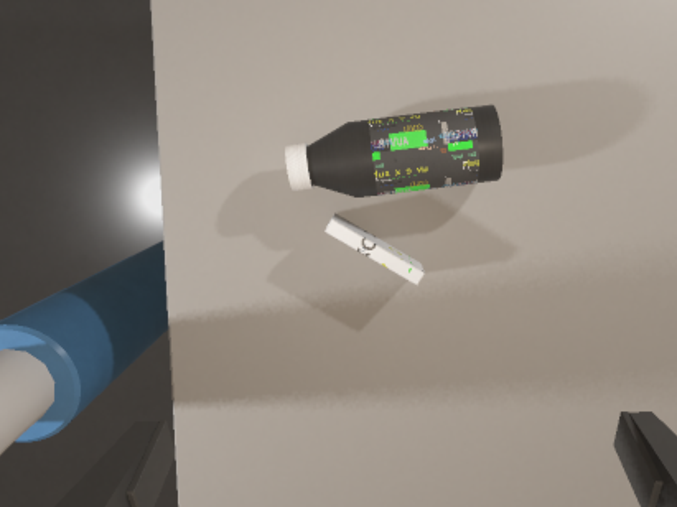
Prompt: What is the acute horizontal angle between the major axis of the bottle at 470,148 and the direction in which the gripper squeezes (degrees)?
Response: 6°

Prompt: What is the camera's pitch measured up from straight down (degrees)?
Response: 11°

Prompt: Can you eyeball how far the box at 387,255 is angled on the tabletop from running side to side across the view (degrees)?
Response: 30°

